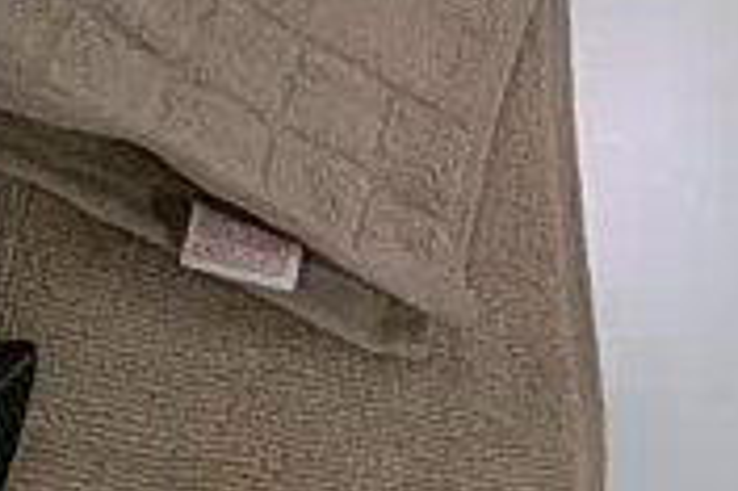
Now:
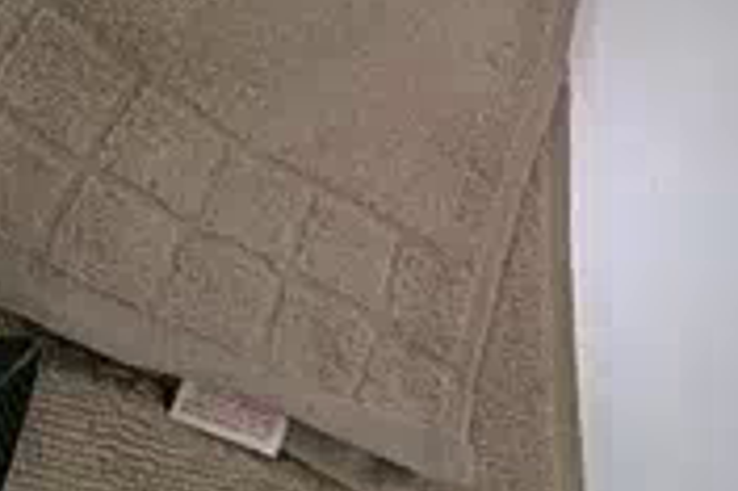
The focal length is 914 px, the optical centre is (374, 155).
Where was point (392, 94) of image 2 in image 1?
out of view
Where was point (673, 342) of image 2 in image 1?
[676, 201]
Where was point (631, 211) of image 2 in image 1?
[630, 75]
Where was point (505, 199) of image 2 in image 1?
[500, 58]
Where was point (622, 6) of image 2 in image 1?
out of view
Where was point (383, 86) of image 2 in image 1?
out of view
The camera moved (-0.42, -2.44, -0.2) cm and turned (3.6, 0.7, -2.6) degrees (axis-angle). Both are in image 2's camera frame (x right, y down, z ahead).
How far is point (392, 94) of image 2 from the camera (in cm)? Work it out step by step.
Same point in image 1: out of view, so can't triangulate
Estimated depth ≈ 28.2 cm
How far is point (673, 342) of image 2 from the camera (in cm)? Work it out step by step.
Same point in image 1: (676, 201)
Lens distortion: small
Without the rotation = (676, 201) rotated by (-3.6, -0.7, 2.6) degrees = (662, 272)
Shift in y = 272 - 342 = -70 px
Pixels from centre = 272 - 155 = 117 px
Depth = (focal length · move down - pixels from centre · move ahead) / shift = (914 · (-2.44) - 117 · (-0.2)) / (-70) = (-2230.16 - (-23.4)) / (-70) = -2206.76 / (-70) = 31.5 cm
